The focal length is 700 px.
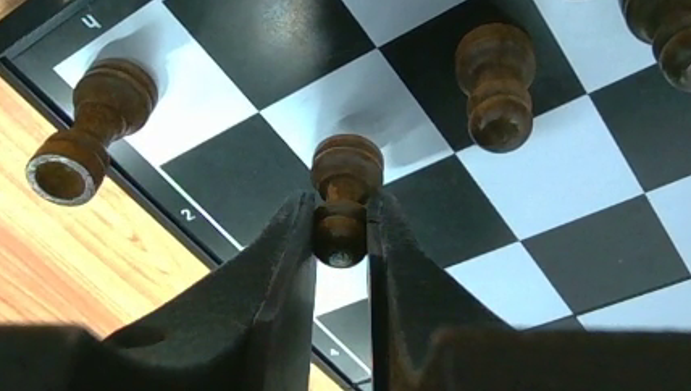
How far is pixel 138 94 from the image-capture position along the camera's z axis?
0.487 feet

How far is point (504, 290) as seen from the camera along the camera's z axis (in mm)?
184

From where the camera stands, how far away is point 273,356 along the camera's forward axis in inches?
2.64

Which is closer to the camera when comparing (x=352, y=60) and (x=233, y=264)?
(x=233, y=264)

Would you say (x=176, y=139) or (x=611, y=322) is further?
(x=611, y=322)

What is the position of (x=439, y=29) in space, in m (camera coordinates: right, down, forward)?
(0.019, -0.033, 0.135)

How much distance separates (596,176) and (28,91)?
129 mm

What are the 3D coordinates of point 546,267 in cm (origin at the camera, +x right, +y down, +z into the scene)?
(5.1, 1.8, 17.6)

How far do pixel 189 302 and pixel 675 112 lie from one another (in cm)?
10.7

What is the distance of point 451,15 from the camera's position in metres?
0.132

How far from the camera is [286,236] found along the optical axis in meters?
0.114

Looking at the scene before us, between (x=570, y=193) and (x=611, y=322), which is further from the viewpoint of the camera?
(x=611, y=322)

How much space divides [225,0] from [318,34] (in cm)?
2.0

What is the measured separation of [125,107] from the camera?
14.6 centimetres

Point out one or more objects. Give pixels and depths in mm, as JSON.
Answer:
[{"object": "dark pawn", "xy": [347, 168], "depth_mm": 144}]

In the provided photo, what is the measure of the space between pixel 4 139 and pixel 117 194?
0.108 feet

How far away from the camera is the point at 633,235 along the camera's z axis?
16.6 cm

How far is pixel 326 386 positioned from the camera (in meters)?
0.112
